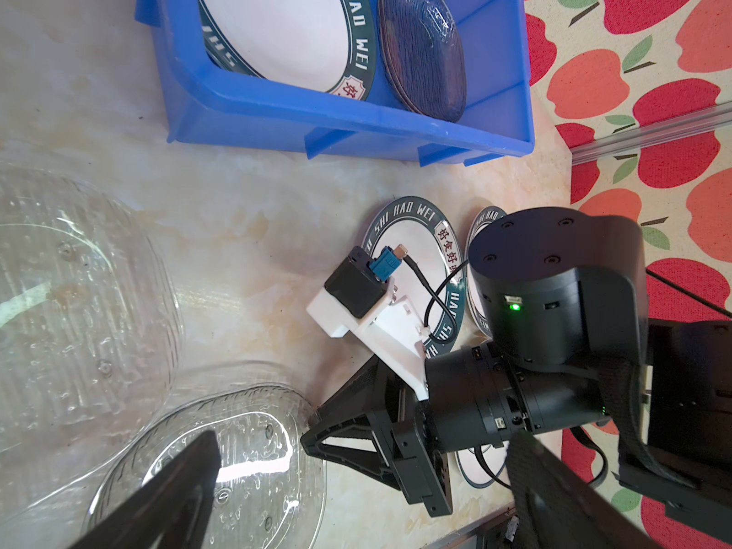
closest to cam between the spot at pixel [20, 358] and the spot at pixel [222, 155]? the spot at pixel [20, 358]
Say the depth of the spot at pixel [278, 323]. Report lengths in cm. 24.3 cm
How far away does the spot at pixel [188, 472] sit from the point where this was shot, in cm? 7.8 cm
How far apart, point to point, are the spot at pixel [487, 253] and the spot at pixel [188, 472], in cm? 14.4 cm
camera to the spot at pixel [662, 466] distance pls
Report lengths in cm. 13.4 cm
